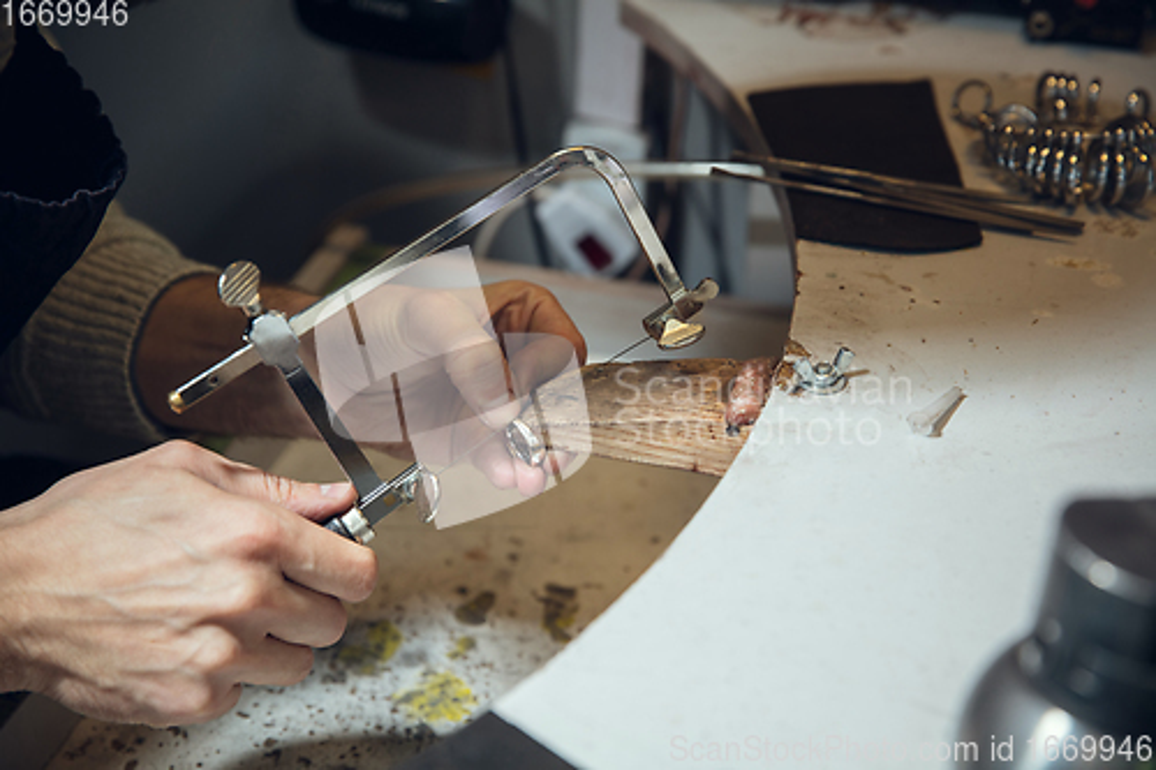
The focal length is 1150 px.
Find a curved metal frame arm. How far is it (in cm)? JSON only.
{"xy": [465, 220], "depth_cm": 37.4}
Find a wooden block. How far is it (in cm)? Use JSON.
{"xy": [643, 412], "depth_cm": 39.9}
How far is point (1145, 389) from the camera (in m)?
0.39
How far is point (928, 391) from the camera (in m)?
0.39
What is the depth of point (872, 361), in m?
0.40
